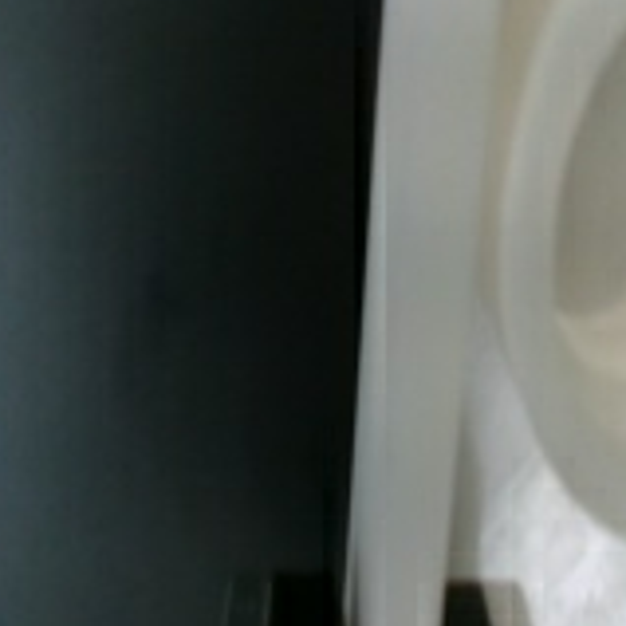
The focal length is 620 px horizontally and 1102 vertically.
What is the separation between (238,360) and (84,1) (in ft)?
0.111

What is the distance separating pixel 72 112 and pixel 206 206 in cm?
1.9

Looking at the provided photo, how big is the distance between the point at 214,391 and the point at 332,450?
18 mm

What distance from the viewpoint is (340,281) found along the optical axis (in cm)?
8.9

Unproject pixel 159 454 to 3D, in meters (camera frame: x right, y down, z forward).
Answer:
(-0.023, 0.012, 0.094)

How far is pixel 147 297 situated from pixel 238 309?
1.3cm

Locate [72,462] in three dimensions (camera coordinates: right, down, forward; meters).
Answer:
(-0.036, 0.013, 0.095)

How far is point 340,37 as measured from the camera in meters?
0.082

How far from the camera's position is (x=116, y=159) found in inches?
3.39

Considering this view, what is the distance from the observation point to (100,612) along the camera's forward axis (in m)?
0.100

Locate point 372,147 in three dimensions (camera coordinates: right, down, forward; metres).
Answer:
(0.008, -0.013, 0.085)

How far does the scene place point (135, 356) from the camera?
91 millimetres

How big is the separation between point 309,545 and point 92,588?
0.034 metres

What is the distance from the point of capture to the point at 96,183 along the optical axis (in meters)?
0.087

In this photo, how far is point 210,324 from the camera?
9.0 cm

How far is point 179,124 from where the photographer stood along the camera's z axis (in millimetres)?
84

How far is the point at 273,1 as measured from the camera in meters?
0.081
